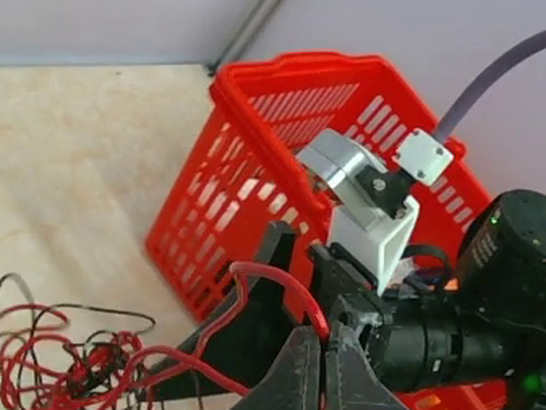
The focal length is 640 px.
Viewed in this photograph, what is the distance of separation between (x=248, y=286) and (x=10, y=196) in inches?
15.28

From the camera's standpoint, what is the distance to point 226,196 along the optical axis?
586 millimetres

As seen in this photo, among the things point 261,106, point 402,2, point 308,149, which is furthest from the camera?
point 402,2

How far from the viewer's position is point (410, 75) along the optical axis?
2.839 feet

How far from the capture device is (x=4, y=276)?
0.59 metres

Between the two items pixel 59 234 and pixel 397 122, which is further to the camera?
pixel 397 122

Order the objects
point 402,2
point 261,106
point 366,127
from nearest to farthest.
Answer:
1. point 261,106
2. point 366,127
3. point 402,2

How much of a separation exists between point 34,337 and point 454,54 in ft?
1.98

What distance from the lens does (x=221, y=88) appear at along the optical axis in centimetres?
53.6

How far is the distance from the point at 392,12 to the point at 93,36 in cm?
39.0

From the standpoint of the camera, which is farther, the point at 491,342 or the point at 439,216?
the point at 439,216

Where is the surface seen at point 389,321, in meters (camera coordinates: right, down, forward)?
(0.050, 0.050, 0.267)

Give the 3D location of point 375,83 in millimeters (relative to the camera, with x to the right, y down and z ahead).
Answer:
(124, -146, 774)

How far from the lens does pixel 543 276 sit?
29.0 cm

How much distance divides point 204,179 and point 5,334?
0.22 metres

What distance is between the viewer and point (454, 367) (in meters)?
0.33

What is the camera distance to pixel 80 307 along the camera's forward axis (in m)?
0.61

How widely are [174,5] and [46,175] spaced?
313 mm

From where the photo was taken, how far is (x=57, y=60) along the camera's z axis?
811 millimetres

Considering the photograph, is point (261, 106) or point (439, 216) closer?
point (261, 106)

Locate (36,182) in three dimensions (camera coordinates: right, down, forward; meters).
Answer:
(-0.243, -0.022, 0.674)

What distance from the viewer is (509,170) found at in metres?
0.80

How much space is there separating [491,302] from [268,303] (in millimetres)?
120
